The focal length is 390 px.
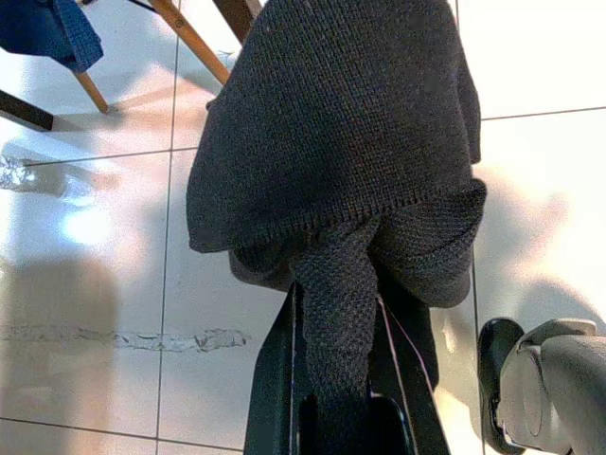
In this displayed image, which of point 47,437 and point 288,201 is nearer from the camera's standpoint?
point 288,201

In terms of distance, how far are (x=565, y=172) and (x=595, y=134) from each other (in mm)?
78

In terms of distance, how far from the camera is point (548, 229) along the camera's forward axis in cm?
60.4

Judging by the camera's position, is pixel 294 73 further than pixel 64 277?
No

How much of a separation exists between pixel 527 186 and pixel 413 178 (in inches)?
25.91

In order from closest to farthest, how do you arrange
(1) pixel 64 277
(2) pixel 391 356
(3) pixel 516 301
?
(2) pixel 391 356 → (3) pixel 516 301 → (1) pixel 64 277

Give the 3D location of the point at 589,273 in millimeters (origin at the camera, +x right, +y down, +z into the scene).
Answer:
(439, 71, 571)

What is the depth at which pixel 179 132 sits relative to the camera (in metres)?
0.83

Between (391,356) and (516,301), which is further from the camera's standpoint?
(516,301)

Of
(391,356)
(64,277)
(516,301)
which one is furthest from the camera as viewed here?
(64,277)

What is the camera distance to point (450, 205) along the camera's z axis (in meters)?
0.08

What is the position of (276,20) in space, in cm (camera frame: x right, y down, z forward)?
(-0.5, -3.9, 7.1)

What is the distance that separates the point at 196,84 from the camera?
0.83 m

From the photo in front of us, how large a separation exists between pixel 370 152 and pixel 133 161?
2.835ft

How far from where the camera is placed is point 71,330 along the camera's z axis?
2.730ft

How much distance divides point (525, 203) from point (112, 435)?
903mm

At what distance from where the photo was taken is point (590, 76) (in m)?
0.62

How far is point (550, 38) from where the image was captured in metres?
0.64

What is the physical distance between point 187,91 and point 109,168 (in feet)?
0.82

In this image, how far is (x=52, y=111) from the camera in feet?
3.06

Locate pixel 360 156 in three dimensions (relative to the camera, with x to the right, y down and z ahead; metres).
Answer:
(0.011, -0.013, 0.070)

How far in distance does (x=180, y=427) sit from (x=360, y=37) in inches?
31.87

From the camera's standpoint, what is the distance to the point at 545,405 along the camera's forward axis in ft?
1.01
